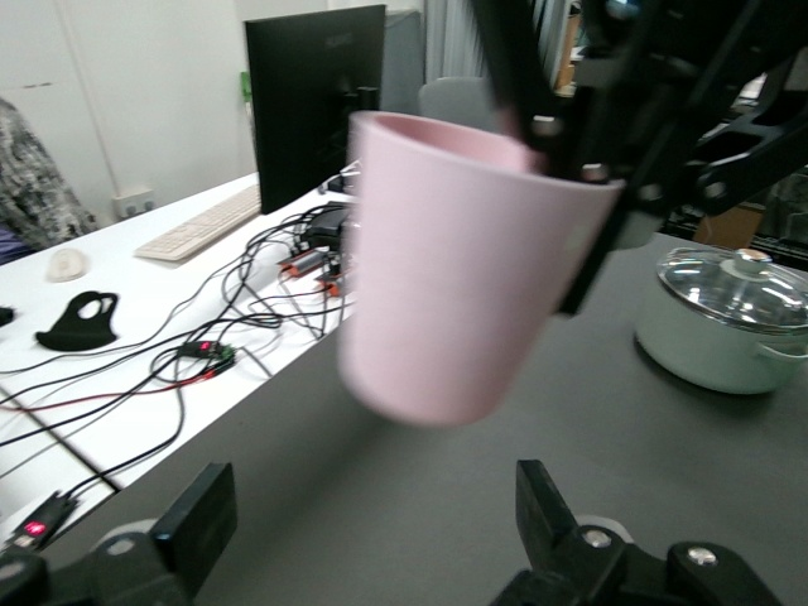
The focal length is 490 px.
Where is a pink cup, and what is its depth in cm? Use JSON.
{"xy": [470, 245], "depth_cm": 14.4}
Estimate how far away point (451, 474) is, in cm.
62.5
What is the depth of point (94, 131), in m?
2.01
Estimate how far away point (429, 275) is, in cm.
15.1
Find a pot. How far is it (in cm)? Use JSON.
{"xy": [722, 321], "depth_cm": 68.6}
